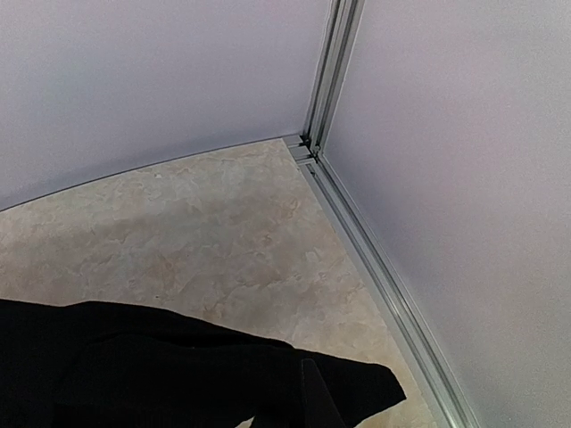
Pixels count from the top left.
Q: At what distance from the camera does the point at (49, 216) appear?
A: Roughly 33.1 cm
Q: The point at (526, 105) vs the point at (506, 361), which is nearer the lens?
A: The point at (526, 105)
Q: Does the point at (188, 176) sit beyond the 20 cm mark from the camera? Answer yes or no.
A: Yes
